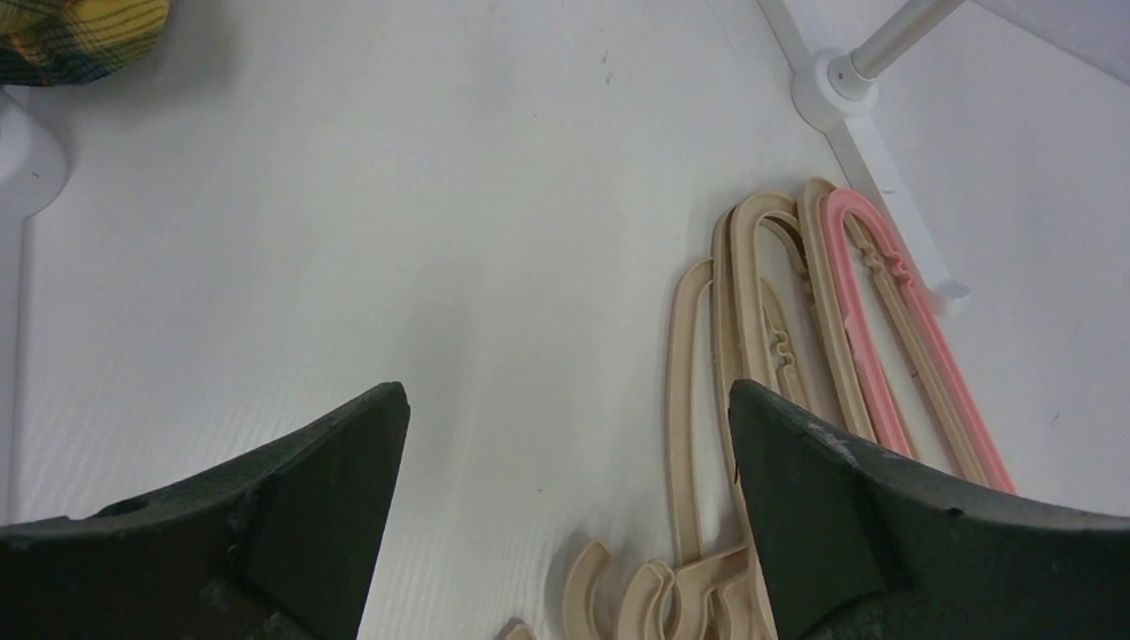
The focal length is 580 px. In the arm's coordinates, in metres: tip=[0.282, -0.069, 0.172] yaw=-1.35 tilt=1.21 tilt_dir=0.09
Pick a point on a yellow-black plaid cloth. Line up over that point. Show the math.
Yellow-black plaid cloth: at (72, 40)
Where the gripper would land: (470, 448)
Error right in the image ≈ -0.172 m
Error up in the image ≈ 0.145 m
Image right, in the arm's axes = (cos(yaw), sin(yaw)) = (cos(-1.35), sin(-1.35)) = (0.219, -0.976)
Image up, in the arm's axes = (-sin(yaw), cos(yaw)) = (0.976, 0.219)
Move = error right * image right + error up * image up = -0.172 * (0.219, -0.976) + 0.145 * (0.976, 0.219) = (0.104, 0.200) m
Target = tip + move = (0.282, -0.069) + (0.104, 0.200) = (0.386, 0.131) m
Distance to move = sqrt(0.104^2 + 0.200^2) = 0.225 m
Lined up before the move (within 0.02 m)? 0.225 >= 0.02, so no
